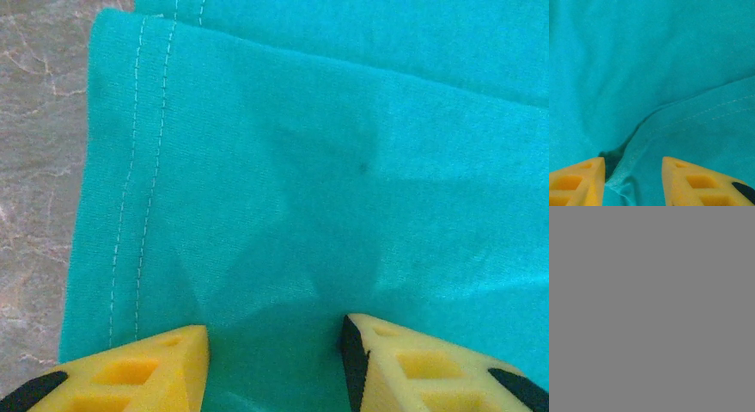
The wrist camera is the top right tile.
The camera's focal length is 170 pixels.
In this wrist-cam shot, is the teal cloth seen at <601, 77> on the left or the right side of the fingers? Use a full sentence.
To center on the teal cloth seen at <601, 77>, the arm must translate left.

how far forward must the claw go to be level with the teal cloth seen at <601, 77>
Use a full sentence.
The along-axis distance from the fingertips to the teal cloth seen at <601, 77> works out to 2 in.

